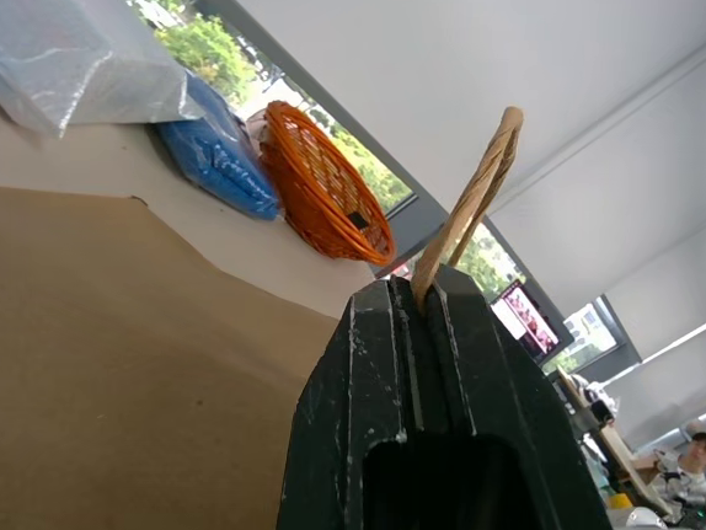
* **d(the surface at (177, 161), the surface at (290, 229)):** 19.6 cm
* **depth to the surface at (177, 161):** 42.8 cm
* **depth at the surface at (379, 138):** 93.1 cm
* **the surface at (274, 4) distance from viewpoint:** 65.4 cm
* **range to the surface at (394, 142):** 95.2 cm
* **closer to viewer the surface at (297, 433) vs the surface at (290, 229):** the surface at (297, 433)
